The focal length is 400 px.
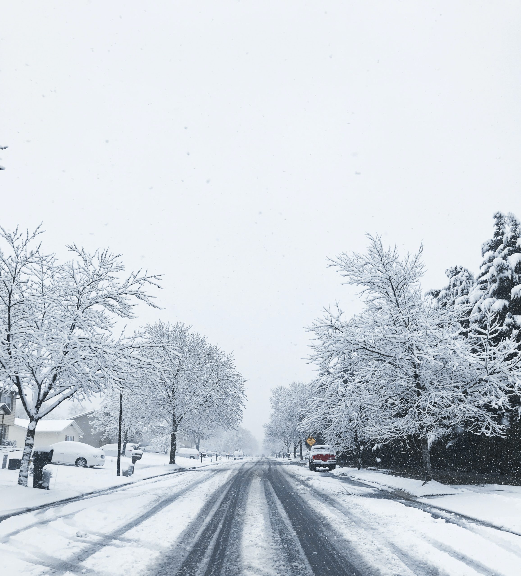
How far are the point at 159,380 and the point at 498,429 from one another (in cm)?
1261

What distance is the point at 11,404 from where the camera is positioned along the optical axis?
43781mm

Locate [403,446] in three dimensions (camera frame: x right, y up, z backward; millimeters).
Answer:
(8313, -9249, -23422)

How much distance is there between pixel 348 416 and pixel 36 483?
10.6 m

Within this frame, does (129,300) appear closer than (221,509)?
No

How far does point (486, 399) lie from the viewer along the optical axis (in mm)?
12578

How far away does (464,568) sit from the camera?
5465 mm

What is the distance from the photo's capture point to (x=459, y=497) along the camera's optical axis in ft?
37.3

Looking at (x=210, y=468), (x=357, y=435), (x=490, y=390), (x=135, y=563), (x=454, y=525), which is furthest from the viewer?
(x=210, y=468)

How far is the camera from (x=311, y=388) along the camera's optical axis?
628 inches

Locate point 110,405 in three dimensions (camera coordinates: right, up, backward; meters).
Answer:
(-15.05, -11.83, -40.44)

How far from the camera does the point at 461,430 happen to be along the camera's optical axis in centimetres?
1898

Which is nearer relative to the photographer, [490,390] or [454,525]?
[454,525]

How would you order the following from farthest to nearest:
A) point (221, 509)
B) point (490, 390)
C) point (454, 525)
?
point (490, 390), point (221, 509), point (454, 525)

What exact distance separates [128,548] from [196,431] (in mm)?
28960

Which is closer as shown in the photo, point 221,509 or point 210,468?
point 221,509

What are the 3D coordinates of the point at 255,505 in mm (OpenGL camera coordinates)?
(-118, -5718, -10562)

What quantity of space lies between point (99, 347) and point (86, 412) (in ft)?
177

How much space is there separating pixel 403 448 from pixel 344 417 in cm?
1231

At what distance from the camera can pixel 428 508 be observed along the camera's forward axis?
10.2m

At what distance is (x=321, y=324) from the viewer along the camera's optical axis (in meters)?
14.2

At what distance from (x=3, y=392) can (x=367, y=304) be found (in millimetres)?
13524

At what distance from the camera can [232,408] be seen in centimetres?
3362
